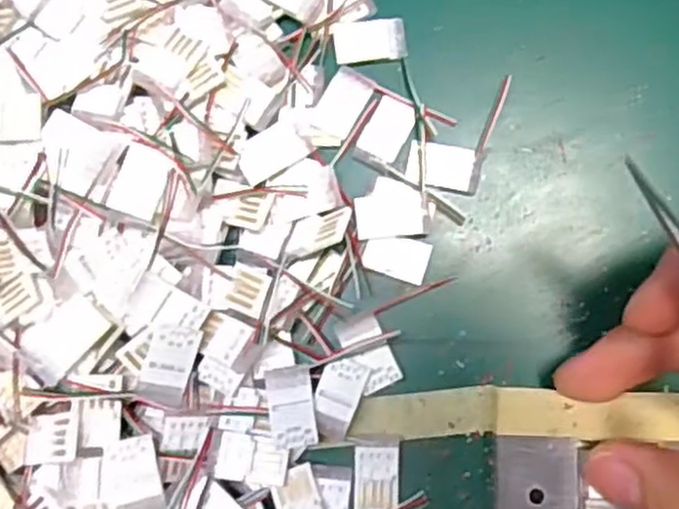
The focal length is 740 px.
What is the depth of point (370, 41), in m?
0.204
